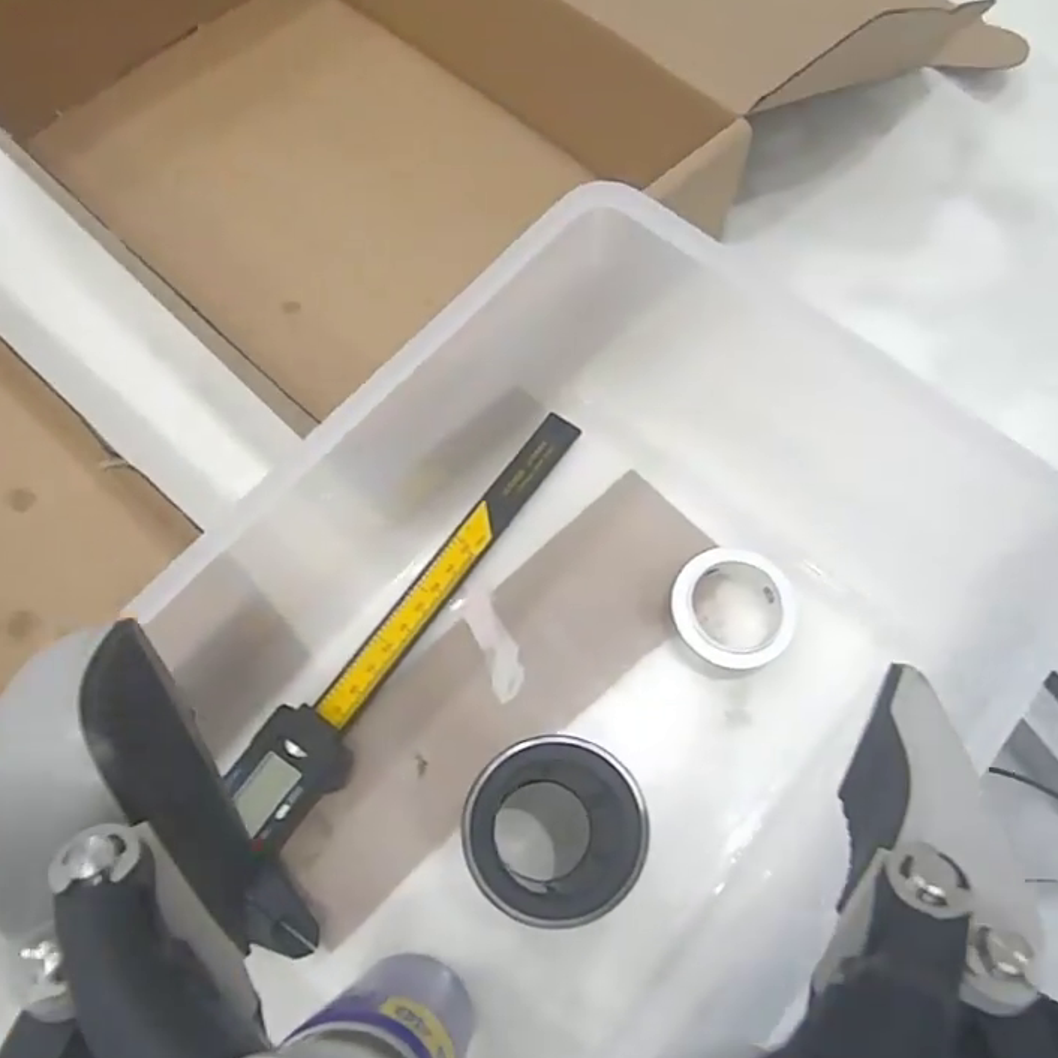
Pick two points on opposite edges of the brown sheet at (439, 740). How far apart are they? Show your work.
Real span ~ 20.7 cm
Opposite edges: (296, 875), (682, 514)
Apparent span = sqrt((682 - 296)**2 + (875 - 514)**2) = 529 px
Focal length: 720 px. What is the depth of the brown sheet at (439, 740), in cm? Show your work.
Depth = focal length * real span / apparent span = 720 * 20.7 / 529 = 28.2 cm
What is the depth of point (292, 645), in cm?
27.3
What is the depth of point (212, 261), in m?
0.339
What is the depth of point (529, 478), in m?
0.297
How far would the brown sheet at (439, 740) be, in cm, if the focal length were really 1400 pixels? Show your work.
Depth = focal length * real span / apparent span = 1400 * 20.7 / 529 = 54.8 cm
